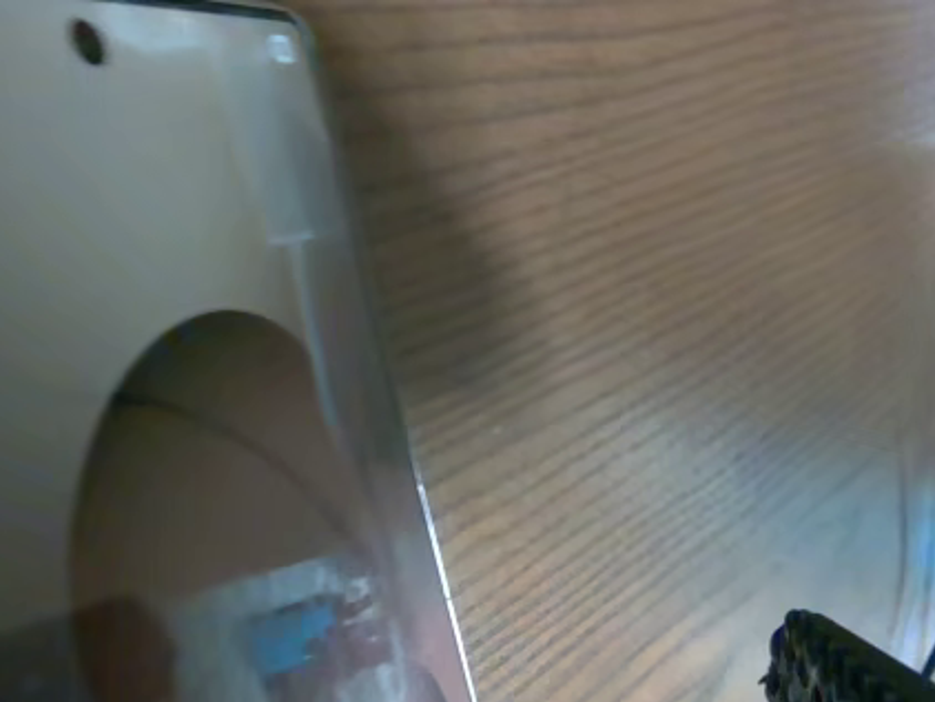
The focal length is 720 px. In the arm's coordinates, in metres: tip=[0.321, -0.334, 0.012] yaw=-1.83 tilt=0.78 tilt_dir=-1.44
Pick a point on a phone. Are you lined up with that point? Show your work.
Phone: pixel (111, 594)
Spot straight below the gripper: (362, 584)
Offset right in the image: about -0.037 m
Offset up in the image: about 0.010 m
Image right, in the arm's axes = (cos(yaw), sin(yaw)) = (cos(-1.83), sin(-1.83)) = (-0.256, -0.967)
Image up, in the arm's axes = (-sin(yaw), cos(yaw)) = (0.967, -0.256)
Move = offset right * image right + offset up * image up = -0.037 * (-0.256, -0.967) + 0.010 * (0.967, -0.256) = (0.019, 0.033) m
New position = tip + move = (0.321, -0.334) + (0.019, 0.033) = (0.340, -0.301) m
Distance to move = sqrt(0.019^2 + 0.033^2) = 0.038 m
Lined up (within 0.02 m)? 0.038 >= 0.02, so no
